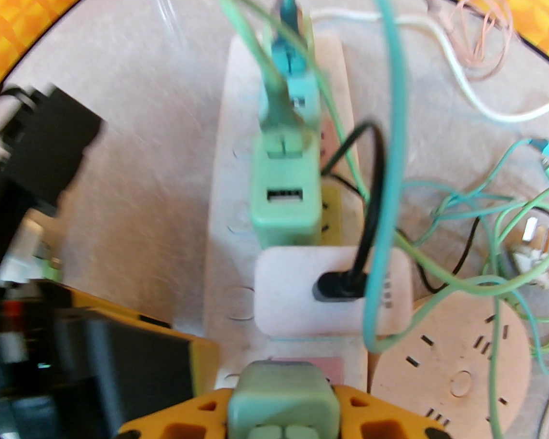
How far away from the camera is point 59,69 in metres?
0.269

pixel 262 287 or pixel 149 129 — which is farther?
pixel 149 129

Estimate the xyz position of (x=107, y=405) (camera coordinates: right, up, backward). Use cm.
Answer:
(-5.5, -6.1, -8.1)

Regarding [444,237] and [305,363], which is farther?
[444,237]

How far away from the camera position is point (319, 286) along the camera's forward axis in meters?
0.094

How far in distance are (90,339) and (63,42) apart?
39.9 cm

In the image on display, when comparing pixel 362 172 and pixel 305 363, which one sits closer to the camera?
pixel 305 363

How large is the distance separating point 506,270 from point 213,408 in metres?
0.190

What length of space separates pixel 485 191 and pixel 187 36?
28.1 cm

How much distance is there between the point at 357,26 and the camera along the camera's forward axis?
0.810ft

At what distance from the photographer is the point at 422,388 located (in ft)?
0.419

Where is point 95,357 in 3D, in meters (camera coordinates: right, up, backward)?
(-0.056, -0.043, -0.082)

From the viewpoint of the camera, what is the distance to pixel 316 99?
0.430ft

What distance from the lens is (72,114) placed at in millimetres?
101

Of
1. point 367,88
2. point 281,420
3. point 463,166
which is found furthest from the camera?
point 367,88

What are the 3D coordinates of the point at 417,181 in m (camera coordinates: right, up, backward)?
(0.092, 0.025, -0.192)

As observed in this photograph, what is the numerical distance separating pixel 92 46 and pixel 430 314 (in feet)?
1.290

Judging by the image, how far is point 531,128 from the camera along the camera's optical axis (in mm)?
205

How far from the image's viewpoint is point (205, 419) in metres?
0.067

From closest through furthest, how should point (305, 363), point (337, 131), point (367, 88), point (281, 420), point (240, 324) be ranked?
1. point (281, 420)
2. point (305, 363)
3. point (240, 324)
4. point (337, 131)
5. point (367, 88)

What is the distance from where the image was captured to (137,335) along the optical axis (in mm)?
89

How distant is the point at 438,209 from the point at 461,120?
0.084 m

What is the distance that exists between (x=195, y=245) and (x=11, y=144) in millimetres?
124
